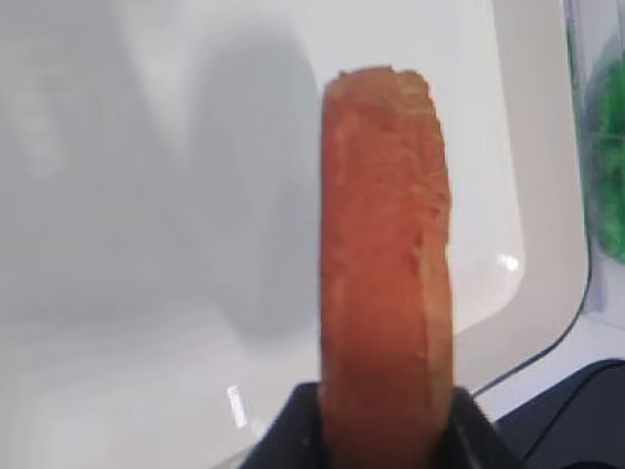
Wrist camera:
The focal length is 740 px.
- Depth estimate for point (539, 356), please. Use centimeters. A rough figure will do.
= 26
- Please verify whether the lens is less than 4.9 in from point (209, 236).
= No.
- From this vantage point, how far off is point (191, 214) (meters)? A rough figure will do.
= 0.22
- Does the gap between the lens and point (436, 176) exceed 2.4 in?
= Yes.
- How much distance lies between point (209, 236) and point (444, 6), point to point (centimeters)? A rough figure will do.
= 11
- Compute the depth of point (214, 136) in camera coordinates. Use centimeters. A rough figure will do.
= 21
